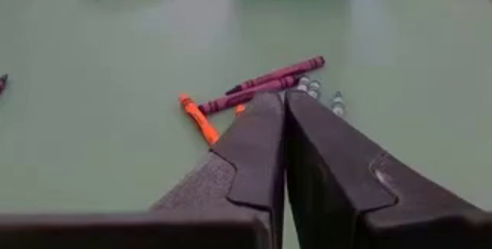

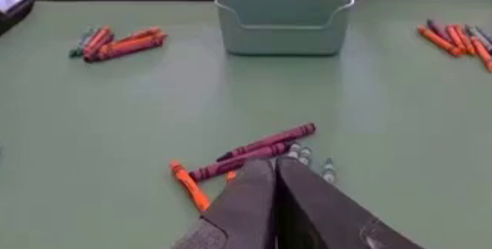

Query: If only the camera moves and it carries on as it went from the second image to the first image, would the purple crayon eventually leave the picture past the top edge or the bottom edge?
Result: the top edge
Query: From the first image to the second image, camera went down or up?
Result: up
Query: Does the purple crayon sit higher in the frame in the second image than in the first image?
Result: no
